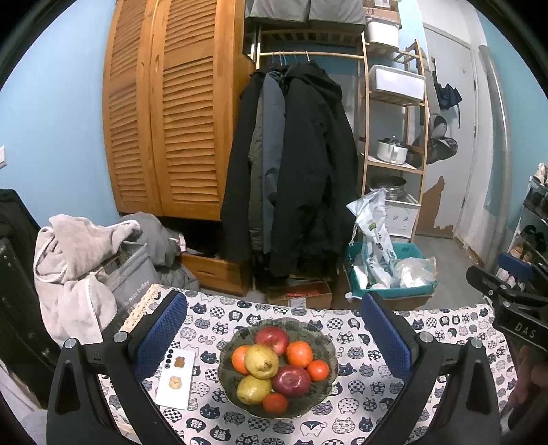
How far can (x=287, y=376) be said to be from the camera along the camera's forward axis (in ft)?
1.05

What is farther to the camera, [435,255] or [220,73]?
[435,255]

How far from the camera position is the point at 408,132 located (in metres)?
0.86

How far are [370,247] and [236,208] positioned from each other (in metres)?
0.48

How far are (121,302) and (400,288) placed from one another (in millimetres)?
894

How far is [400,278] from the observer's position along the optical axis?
64.3 centimetres

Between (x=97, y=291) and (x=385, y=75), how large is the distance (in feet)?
3.77

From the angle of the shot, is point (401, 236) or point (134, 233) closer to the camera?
point (134, 233)

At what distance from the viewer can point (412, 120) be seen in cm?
83.7

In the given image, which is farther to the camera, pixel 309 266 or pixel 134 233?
pixel 309 266

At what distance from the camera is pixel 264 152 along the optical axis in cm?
61.7

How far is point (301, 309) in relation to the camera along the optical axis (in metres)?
0.52

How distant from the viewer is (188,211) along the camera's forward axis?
33.83 inches

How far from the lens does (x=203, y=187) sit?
793 millimetres

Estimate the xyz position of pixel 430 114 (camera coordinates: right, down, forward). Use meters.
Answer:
(0.717, -0.532, 0.642)

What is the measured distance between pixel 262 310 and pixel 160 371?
0.31m

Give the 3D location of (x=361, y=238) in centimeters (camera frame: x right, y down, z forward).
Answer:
(38.5, 3.2, 85.1)

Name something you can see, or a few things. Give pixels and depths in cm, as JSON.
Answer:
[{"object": "bowl", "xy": [228, 371], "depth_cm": 35.5}, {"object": "white phone", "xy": [176, 378], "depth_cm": 33.7}, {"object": "cat-print tablecloth", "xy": [356, 363], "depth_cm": 36.3}]
